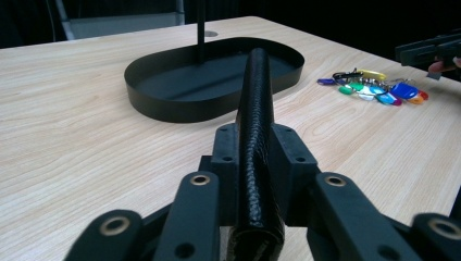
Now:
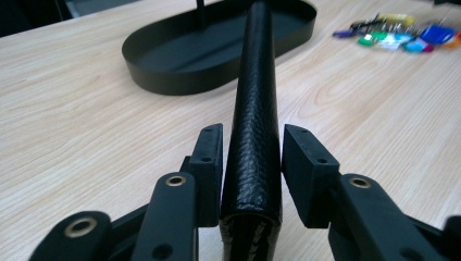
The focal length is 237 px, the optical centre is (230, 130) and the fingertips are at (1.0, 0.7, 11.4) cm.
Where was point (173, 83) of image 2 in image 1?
[170, 110]
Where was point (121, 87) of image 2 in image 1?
[118, 109]
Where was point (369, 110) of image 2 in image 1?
[349, 151]
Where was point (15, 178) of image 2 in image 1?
[0, 192]
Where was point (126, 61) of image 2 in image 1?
[127, 85]
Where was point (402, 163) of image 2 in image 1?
[379, 201]
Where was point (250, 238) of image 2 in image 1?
[251, 258]
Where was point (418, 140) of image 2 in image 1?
[392, 181]
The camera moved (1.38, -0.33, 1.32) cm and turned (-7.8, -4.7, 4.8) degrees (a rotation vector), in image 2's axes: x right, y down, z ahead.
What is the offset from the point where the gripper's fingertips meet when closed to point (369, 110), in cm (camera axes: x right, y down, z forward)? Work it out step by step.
Same point in image 1: (349, 151)
Lens distortion: small
Corrected for the turn = (349, 151) rotated by (7.8, 4.7, -4.8) degrees = (375, 108)
Disparity in x = 375 − 369 = 6 px, too small to triangulate
Depth ≈ 23.8 cm
Right of the camera = (x − centre x) × depth / focal length = (369 − 230) × 23.8 / 237 = 14.0 cm
Down from the camera = (y − centre y) × depth / focal length = (110 − 130) × 23.8 / 237 = -2.0 cm
From the fingertips = (right, down, depth) − fingertips = (14.0, -2.0, 23.8) − (1.0, 0.7, 11.4) = (13.0, -2.7, 12.4) cm
Between the fingers? no
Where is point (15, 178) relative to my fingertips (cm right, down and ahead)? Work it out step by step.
Same point in image 1: (0, 192)
Lens distortion: small
Corrected for the turn = (0, 192) rotated by (7.8, 4.7, -4.8) degrees = (45, 172)
Disparity in x = 45 − 15 = 30 px
Pixels from centre = 45 − 230 = -185 px
Depth = (focal length × move right − pixels from centre × move ahead) / disparity = (237 × 1.38 − (-185) × 1.32) / 30 = (327.06 − (-244.2)) / 30 = 571.26 / 30 = 19.0 cm
Right of the camera ≈ -17.4 cm
Down from the camera ≈ 3.9 cm
From the fingertips = (right, down, depth) − fingertips = (-17.4, 3.9, 19.0) − (1.0, 0.7, 11.4) = (-18.4, 3.2, 7.6) cm
Between the fingers? no
